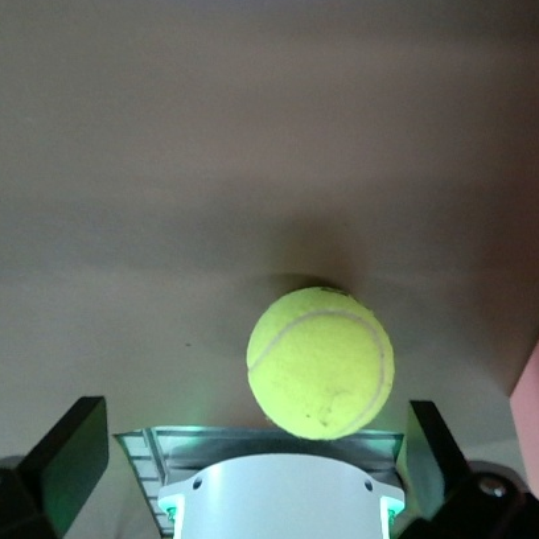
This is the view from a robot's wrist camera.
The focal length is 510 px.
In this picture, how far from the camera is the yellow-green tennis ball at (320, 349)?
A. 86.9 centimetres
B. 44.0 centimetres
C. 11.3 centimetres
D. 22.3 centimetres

D

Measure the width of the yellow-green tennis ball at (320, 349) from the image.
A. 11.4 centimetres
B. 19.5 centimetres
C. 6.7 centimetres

C

